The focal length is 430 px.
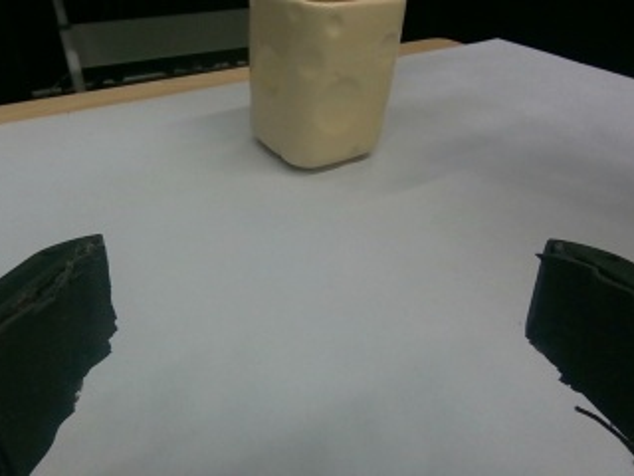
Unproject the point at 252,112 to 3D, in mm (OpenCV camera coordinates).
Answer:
(-49, -96, 324)

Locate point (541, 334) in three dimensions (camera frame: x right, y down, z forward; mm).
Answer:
(44, 19, 88)

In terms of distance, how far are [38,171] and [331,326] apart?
234mm

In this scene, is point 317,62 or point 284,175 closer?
point 317,62

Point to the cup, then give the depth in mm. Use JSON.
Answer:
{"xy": [321, 80], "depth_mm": 266}

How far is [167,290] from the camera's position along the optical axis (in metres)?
0.212

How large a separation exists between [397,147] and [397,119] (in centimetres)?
5.5

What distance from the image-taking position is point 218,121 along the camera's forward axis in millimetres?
370

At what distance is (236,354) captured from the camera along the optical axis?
18.8 centimetres

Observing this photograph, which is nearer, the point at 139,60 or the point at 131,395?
the point at 131,395

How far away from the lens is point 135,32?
1515 millimetres

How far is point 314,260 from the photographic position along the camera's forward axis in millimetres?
241

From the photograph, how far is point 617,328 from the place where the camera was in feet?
0.240

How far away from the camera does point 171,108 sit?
1.264 feet

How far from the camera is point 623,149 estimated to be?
38.7 centimetres

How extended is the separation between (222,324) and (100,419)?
0.211 feet

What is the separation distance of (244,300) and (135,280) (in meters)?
0.058

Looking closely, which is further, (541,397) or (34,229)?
(34,229)
